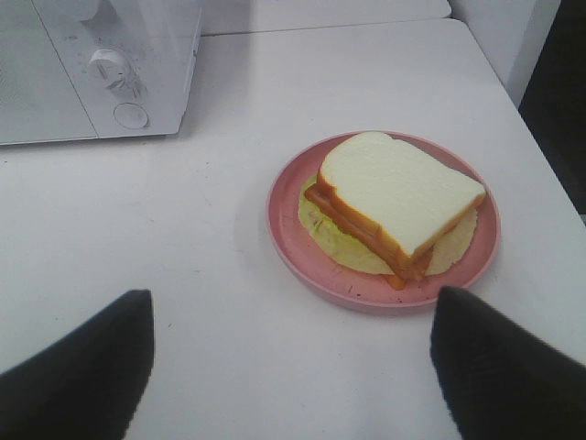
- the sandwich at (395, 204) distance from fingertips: 28 cm
